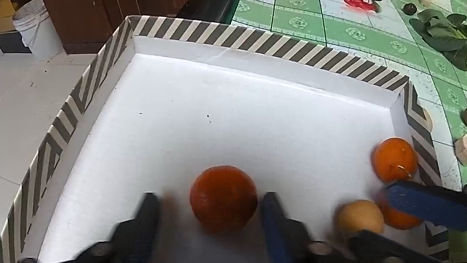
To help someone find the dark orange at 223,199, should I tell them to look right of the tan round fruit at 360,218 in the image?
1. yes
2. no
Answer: 2
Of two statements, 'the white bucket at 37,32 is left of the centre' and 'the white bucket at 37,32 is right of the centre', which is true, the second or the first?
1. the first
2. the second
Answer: 1
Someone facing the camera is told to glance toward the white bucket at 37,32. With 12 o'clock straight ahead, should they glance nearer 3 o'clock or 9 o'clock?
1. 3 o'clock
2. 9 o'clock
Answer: 1
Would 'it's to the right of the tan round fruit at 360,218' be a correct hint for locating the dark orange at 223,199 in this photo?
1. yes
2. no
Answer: 2
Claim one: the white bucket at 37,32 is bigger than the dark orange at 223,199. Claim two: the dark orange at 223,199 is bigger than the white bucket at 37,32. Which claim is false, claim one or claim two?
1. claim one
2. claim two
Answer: 2
